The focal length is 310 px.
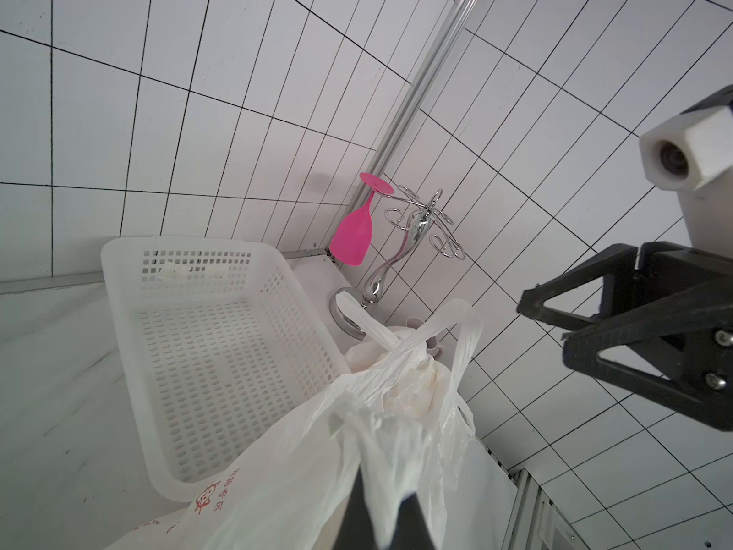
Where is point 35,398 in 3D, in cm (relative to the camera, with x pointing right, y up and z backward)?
(-37.1, -12.9, -35.3)

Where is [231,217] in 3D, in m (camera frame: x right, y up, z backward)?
(-0.268, 0.108, -0.621)

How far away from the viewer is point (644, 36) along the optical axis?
47.9 centimetres

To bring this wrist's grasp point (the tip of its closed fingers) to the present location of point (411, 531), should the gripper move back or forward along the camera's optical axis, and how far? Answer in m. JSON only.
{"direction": "back", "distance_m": 0.034}

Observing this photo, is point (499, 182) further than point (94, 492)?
Yes

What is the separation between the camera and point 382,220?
2.641 feet

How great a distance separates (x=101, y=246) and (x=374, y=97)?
564mm

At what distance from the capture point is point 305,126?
0.598m

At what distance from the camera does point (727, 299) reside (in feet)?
0.441

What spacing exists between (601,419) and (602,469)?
0.310ft

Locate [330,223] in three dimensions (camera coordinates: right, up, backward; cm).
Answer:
(-9.8, 13.4, -86.1)

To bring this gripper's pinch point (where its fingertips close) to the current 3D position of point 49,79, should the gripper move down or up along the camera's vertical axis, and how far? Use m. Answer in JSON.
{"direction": "up", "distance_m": 0.249}

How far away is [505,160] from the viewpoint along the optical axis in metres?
0.626

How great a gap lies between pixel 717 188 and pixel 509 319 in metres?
0.535

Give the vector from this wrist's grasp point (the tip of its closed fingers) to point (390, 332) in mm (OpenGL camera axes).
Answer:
(37, -36, -394)

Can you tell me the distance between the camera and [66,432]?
1.134 ft

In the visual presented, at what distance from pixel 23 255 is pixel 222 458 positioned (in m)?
0.377

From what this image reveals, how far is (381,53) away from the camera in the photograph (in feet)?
1.956

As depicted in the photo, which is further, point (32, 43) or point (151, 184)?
point (151, 184)

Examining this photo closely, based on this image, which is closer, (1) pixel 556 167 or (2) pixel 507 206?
(1) pixel 556 167

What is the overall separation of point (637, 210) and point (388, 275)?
0.520 metres

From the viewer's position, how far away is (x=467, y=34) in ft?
2.121

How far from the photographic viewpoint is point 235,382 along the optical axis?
48.2cm

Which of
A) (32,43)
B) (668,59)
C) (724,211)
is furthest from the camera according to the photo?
(668,59)

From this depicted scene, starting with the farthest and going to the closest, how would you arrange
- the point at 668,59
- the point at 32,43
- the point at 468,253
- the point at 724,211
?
the point at 468,253 → the point at 668,59 → the point at 32,43 → the point at 724,211

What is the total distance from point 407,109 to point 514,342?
550mm

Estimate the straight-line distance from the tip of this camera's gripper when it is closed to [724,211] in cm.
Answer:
20.7
